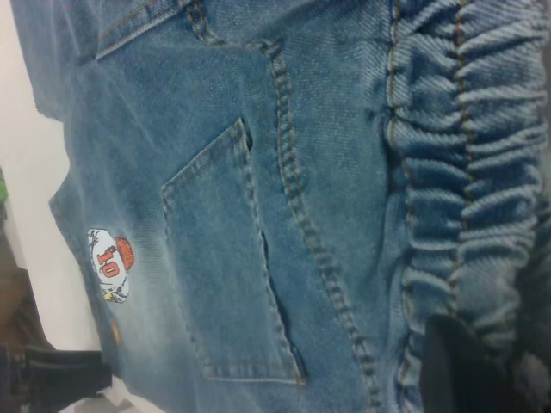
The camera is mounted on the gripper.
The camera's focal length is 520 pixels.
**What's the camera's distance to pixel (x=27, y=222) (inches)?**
Approximately 30.1 inches

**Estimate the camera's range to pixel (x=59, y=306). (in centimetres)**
Approximately 70.1 centimetres

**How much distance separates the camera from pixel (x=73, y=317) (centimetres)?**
Approximately 64.7 centimetres

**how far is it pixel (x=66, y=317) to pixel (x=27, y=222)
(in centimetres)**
Approximately 17.4 centimetres

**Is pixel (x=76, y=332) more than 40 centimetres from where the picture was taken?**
Yes

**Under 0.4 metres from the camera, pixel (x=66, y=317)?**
No

